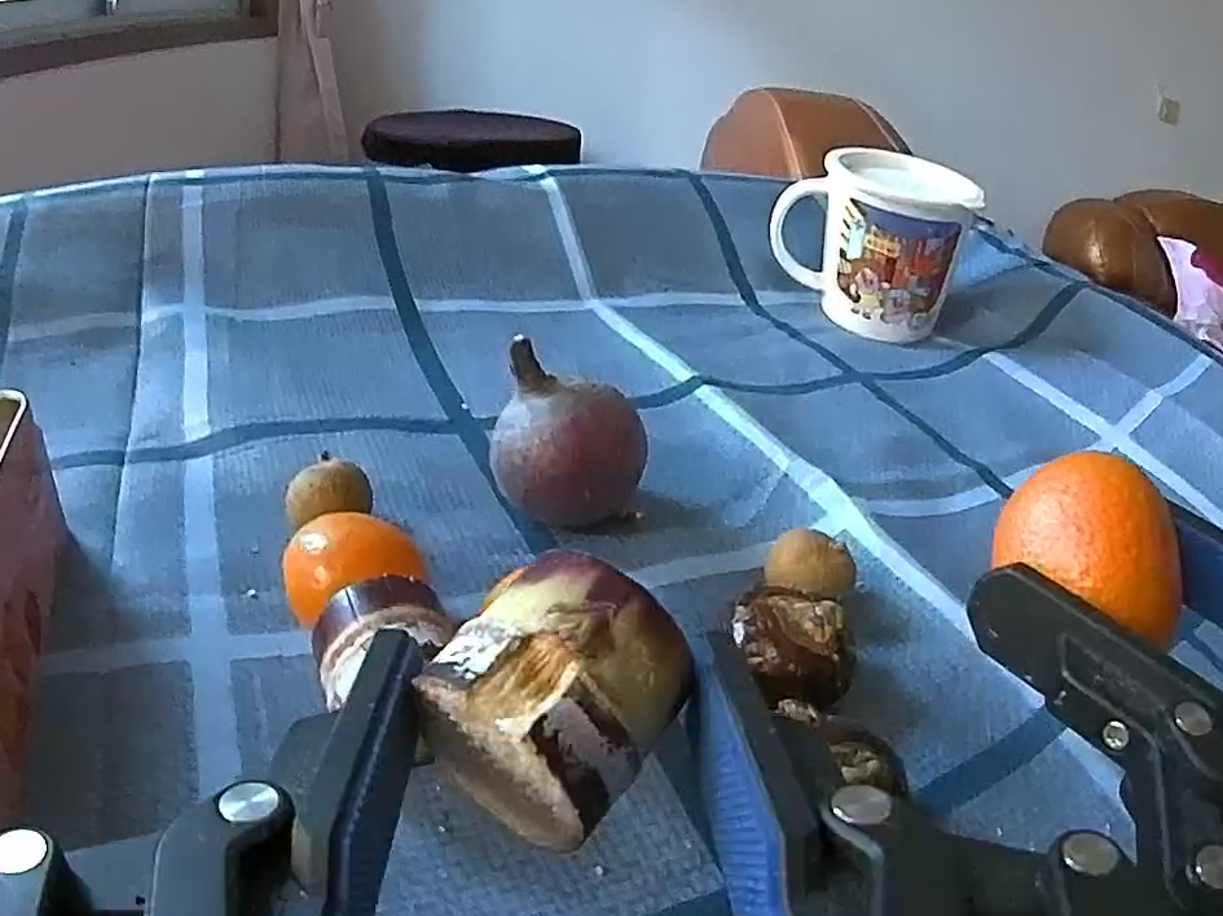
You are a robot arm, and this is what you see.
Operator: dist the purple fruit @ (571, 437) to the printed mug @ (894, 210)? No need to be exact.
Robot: 27 centimeters
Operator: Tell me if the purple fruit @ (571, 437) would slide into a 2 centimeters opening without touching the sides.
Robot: no
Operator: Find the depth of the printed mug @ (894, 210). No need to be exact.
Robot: 38 centimeters
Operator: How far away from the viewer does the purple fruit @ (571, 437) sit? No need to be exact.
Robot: 23 centimeters
